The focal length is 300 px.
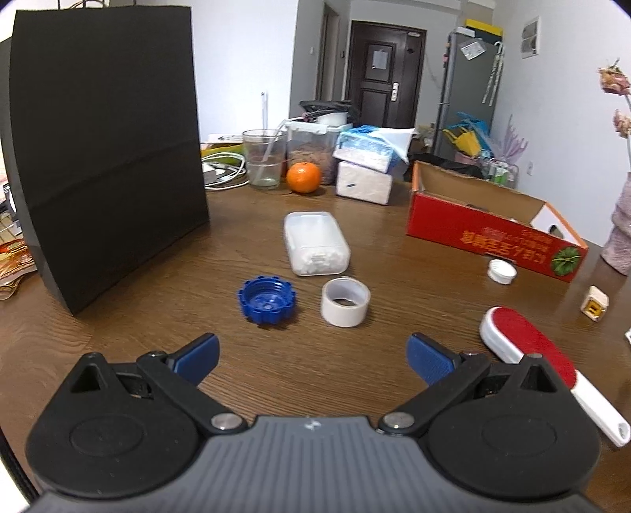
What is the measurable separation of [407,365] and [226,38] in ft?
10.455

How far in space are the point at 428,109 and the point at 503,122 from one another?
220.0 cm

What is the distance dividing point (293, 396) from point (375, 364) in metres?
0.077

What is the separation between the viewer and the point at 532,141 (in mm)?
1469

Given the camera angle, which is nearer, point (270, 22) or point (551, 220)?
point (551, 220)

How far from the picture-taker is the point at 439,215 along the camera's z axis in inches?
15.76

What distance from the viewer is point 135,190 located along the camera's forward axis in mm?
285

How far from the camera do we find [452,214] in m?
0.392

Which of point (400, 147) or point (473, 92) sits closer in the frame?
point (400, 147)

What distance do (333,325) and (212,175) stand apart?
0.423 metres

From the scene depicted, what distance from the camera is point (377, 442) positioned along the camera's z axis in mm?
52

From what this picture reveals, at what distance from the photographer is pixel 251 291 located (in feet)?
0.937

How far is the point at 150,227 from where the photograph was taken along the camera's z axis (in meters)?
0.323

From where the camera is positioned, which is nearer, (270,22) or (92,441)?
(92,441)

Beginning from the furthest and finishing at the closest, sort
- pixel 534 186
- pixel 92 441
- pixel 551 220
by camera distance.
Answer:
1. pixel 534 186
2. pixel 551 220
3. pixel 92 441

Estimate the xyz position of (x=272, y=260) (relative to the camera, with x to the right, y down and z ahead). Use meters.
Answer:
(-0.051, -0.003, 0.355)

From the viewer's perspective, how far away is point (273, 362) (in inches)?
9.22

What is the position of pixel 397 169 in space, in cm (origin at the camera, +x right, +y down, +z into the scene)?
(15.2, -17.1, 50.6)

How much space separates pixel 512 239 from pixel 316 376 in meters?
0.357

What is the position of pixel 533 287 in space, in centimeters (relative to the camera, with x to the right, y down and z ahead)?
(32.7, 3.6, 35.1)

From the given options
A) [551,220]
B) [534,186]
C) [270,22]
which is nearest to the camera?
[551,220]

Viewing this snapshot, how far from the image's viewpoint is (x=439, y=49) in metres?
3.324

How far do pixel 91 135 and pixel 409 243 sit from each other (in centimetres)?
42.8
